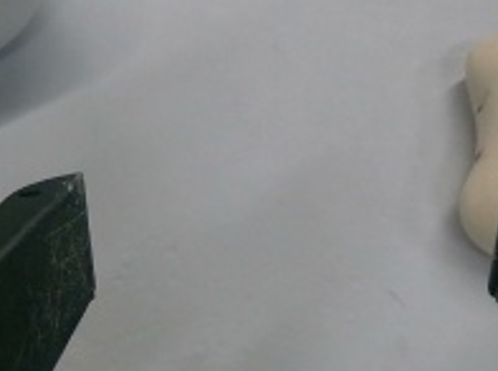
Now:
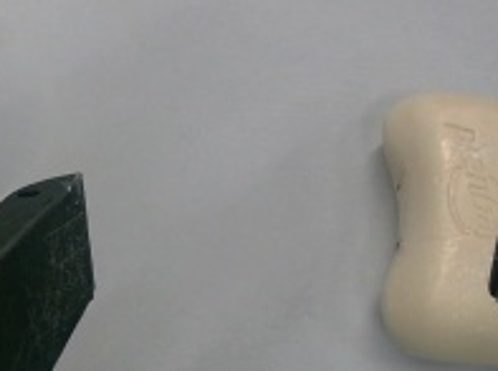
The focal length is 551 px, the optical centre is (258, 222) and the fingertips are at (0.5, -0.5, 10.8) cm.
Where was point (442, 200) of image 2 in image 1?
out of view
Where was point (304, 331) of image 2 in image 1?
[379, 231]
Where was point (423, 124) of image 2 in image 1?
out of view
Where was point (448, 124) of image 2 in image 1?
out of view
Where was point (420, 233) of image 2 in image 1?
out of view
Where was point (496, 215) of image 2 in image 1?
out of view
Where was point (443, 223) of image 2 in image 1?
out of view
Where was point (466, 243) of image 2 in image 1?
out of view
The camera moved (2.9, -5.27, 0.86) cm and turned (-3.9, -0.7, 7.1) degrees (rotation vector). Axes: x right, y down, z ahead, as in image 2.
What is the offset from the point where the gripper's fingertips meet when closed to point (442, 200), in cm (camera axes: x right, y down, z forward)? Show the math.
Same point in image 1: out of view, so can't triangulate
Depth ≈ 17.1 cm
Right of the camera = (x - centre x) × depth / focal length = (442 - 258) × 17.1 / 551 = 5.7 cm
Down from the camera = (y - centre y) × depth / focal length = (200 - 222) × 17.1 / 551 = -0.7 cm
From the fingertips = (right, down, depth) - fingertips = (5.7, -0.7, 17.1) - (0.5, -0.5, 10.8) = (5.2, -0.2, 6.3) cm
Between the fingers? no
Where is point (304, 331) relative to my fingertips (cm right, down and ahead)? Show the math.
Same point in image 1: (379, 231)
Lens distortion: small
Without the rotation = (379, 231) rotated by (3.9, 0.7, -7.1) degrees = (384, 178)
Parallax in y = 178 - 331 = -153 px
Pixels from centre = 178 - 222 = -44 px
Depth = (focal length × move down - pixels from centre × move ahead) / parallax = (551 × (-5.27) - (-44) × 0.86) / (-153) = (-2903.77 - (-37.84)) / (-153) = -2865.93 / (-153) = 18.7 cm
Right of the camera = (x - centre x) × depth / focal length = (304 - 258) × 18.7 / 551 = 1.6 cm
Down from the camera = (y - centre y) × depth / focal length = (331 - 222) × 18.7 / 551 = 3.7 cm
From the fingertips = (right, down, depth) - fingertips = (1.6, 3.7, 18.7) - (0.5, -0.5, 10.8) = (1.1, 4.2, 7.9) cm
Between the fingers? no
